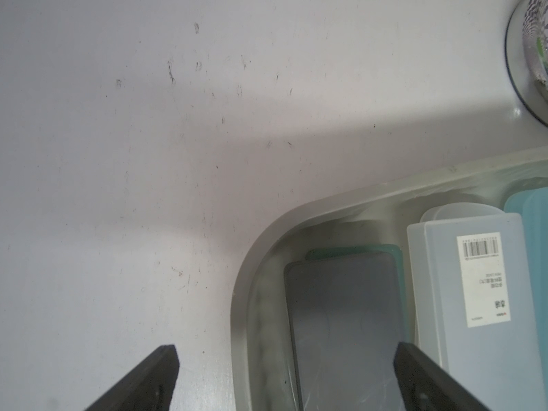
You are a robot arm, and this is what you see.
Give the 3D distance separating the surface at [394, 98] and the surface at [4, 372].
About 15.0 inches

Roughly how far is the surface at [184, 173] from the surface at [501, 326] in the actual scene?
About 10.1 inches

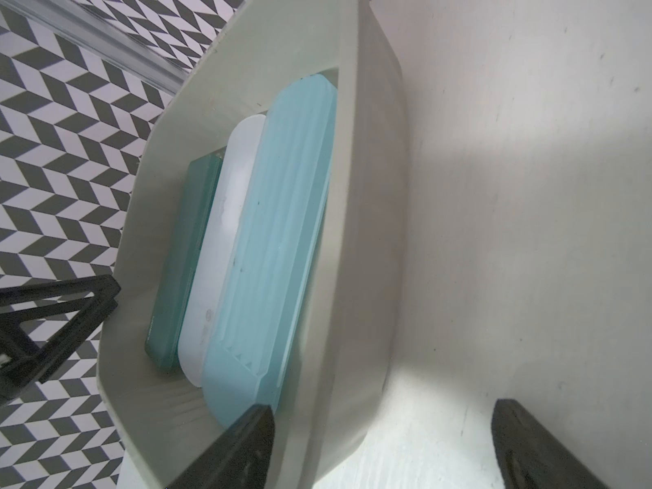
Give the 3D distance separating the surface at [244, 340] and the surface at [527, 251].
About 6.0 inches

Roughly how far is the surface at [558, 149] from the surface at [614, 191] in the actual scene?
About 0.9 inches

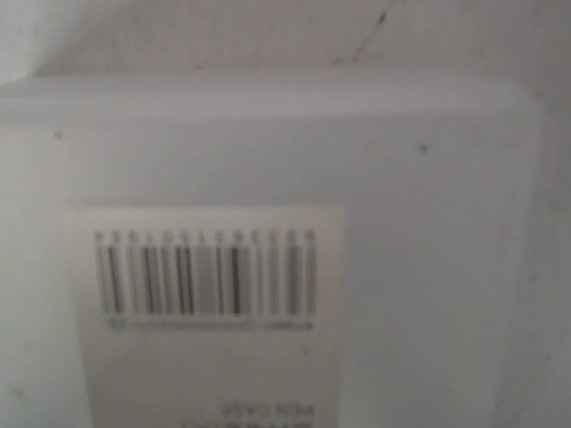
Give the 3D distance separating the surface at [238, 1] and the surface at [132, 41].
About 0.7 inches

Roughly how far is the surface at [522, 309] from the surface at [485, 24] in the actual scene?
About 1.9 inches

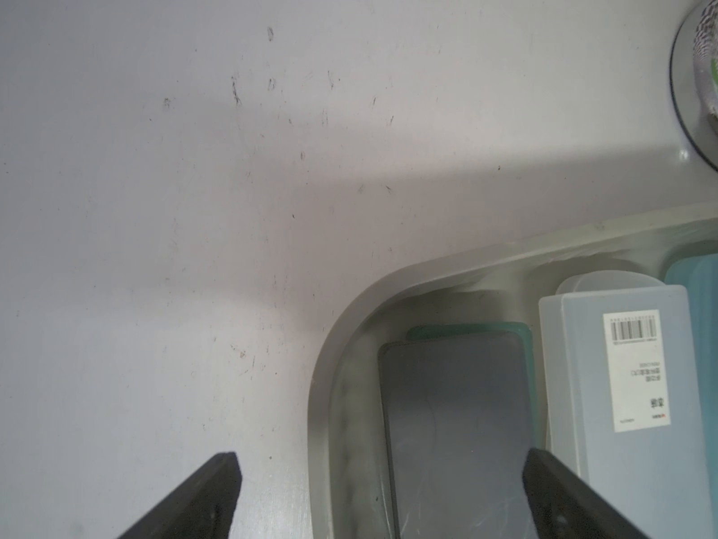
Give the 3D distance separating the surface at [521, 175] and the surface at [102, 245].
About 11.0 inches

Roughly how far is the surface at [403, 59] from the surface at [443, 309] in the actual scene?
About 6.5 inches

